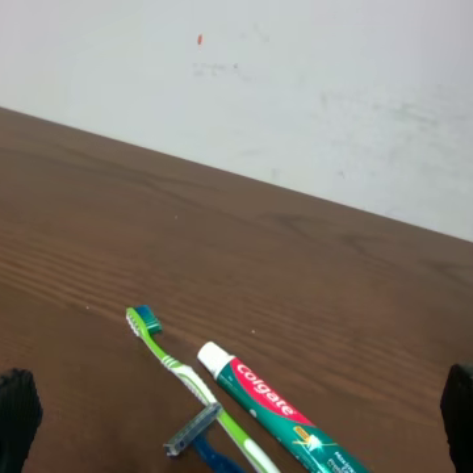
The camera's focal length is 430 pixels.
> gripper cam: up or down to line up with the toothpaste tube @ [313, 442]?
Looks like down.
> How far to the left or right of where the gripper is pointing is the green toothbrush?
Probably 69 millimetres left.
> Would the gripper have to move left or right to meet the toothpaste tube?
The answer is right.
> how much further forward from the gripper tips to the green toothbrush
199 millimetres from the fingertips.
